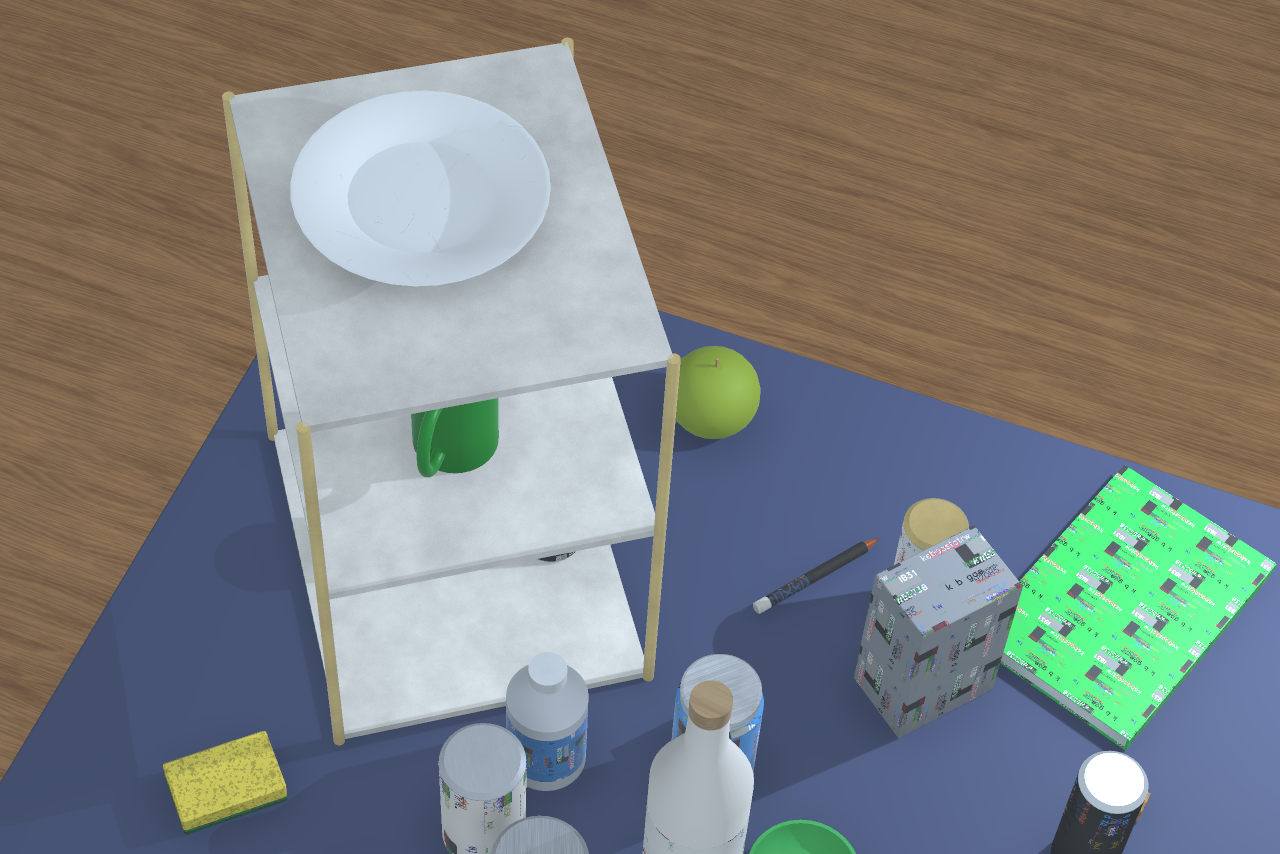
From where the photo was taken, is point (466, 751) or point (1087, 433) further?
point (1087, 433)

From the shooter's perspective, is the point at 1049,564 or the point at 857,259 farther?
the point at 857,259

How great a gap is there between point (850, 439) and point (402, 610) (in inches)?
16.97

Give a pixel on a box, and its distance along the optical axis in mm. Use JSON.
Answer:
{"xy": [936, 630], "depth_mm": 1959}

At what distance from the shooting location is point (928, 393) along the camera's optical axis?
3.220 m

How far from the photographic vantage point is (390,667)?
2095 mm

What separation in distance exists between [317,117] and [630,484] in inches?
14.36

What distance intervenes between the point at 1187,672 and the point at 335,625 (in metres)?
0.709

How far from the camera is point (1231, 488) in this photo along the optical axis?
315.1cm

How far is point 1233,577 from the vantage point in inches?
85.38

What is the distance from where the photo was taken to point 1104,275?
334.5 centimetres

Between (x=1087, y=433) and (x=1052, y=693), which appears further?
(x=1087, y=433)

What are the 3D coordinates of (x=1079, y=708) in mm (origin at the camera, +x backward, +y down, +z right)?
(-2095, 231, 361)

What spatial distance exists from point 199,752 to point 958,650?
1.992 feet

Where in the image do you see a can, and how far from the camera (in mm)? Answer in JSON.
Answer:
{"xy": [480, 786], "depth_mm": 1906}

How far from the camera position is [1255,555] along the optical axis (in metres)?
2.183

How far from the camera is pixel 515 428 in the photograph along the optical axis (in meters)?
1.982

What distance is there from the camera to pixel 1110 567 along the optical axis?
85.43 inches

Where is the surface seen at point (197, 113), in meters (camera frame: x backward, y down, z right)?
(-3.452, -0.425, -0.599)
